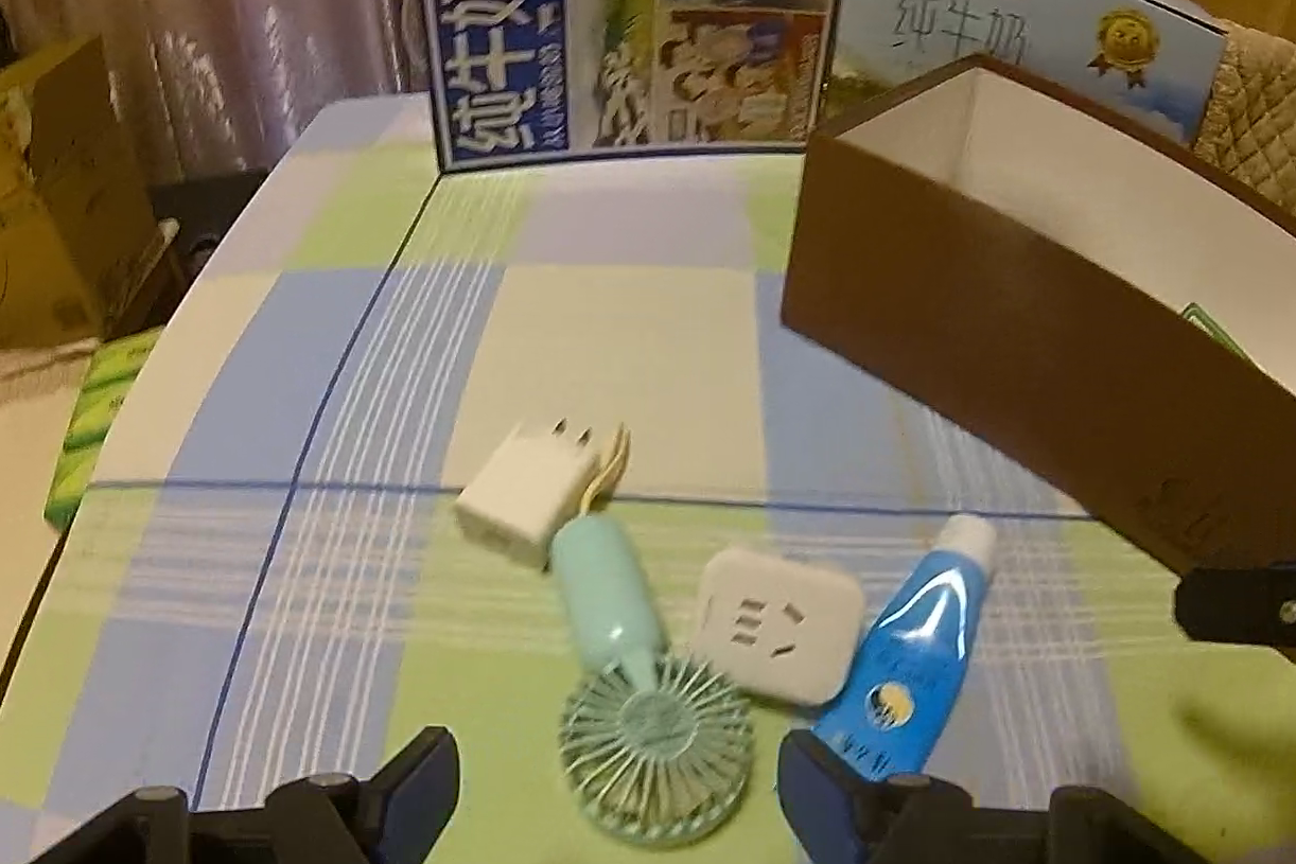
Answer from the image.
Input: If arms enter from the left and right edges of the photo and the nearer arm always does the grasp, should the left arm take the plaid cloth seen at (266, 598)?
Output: yes
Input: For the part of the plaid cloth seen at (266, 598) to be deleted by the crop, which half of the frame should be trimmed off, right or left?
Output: left
